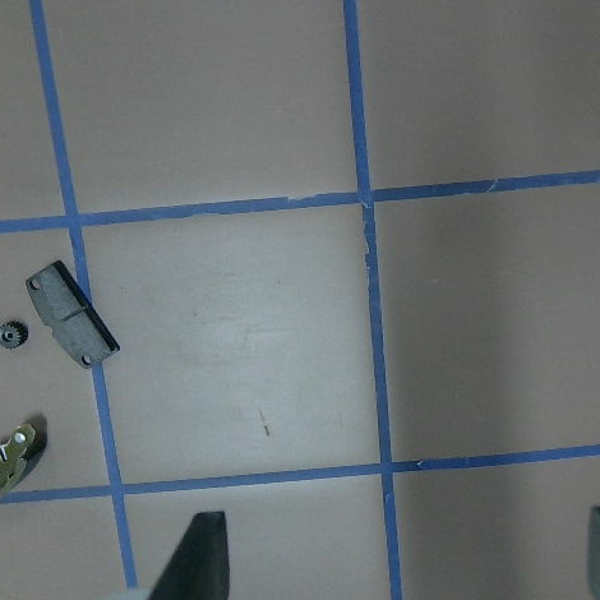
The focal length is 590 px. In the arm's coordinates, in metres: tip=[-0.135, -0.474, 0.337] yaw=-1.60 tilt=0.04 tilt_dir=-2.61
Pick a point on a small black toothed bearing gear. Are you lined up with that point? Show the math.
Small black toothed bearing gear: at (13, 332)
Spot straight below the gripper: (367, 317)
Offset right in the picture ≈ -0.295 m
Offset up in the picture ≈ -0.004 m
Picture right, in the arm's axes = (cos(yaw), sin(yaw)) = (cos(-1.60), sin(-1.60)) = (-0.029, -1.000)
Picture up, in the arm's axes = (-sin(yaw), cos(yaw)) = (1.000, -0.029)
Move = offset right * picture right + offset up * picture up = -0.295 * (-0.029, -1.000) + (-0.004) * (1.000, -0.029) = (0.005, 0.295) m
New position = tip + move = (-0.135, -0.474) + (0.005, 0.295) = (-0.130, -0.179) m
Distance to move = sqrt(0.005^2 + 0.295^2) = 0.295 m
Lined up (within 0.02 m)? 0.295 >= 0.02, so no
